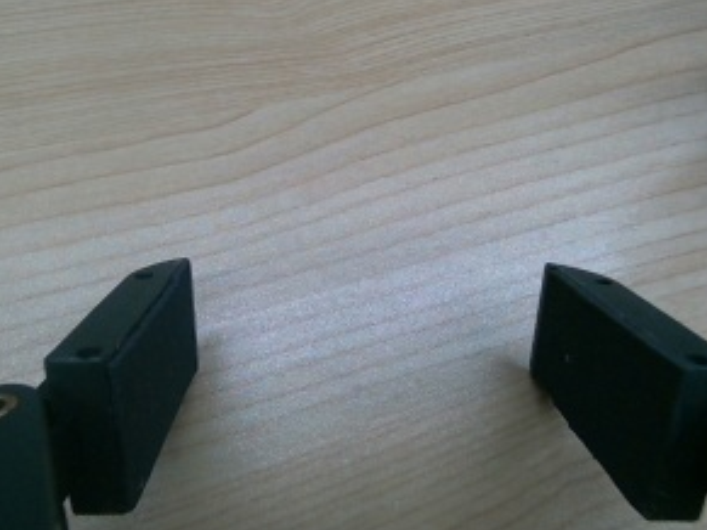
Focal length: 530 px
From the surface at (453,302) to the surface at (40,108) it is 120 mm.
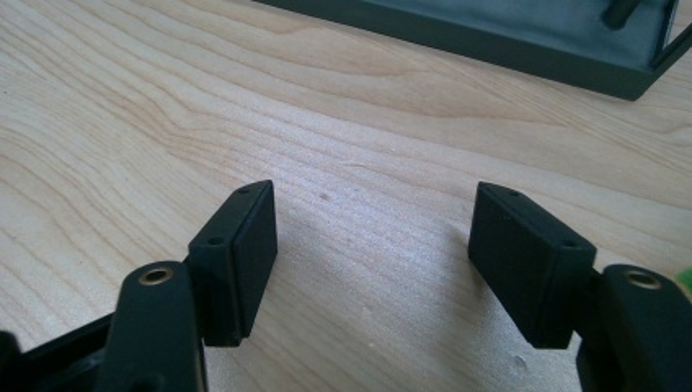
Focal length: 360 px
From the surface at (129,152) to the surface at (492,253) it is 121 mm.
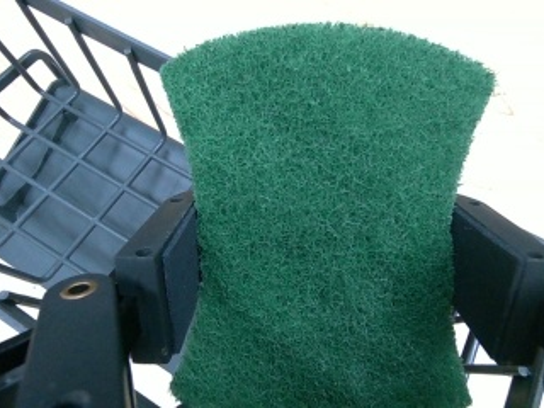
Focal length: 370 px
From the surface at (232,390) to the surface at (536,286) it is 63 mm.
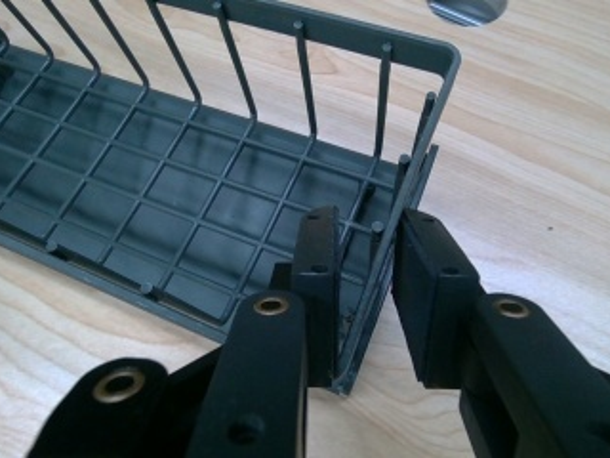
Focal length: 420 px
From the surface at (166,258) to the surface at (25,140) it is 109 mm.
